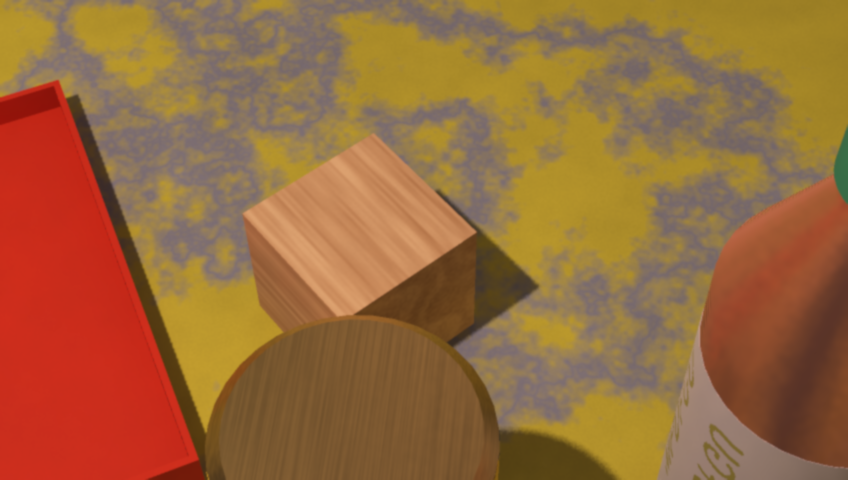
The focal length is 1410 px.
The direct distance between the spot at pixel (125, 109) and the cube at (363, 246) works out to 15.6 cm.
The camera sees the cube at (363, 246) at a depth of 45.3 cm.
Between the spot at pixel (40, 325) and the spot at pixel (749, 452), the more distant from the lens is the spot at pixel (40, 325).
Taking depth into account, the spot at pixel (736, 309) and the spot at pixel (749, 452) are 4.0 cm apart.
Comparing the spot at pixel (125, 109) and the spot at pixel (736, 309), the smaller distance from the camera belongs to the spot at pixel (736, 309).
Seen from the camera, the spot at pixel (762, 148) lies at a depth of 54.6 cm.
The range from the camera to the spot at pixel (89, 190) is 53.4 cm.
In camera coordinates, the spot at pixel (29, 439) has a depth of 47.1 cm.
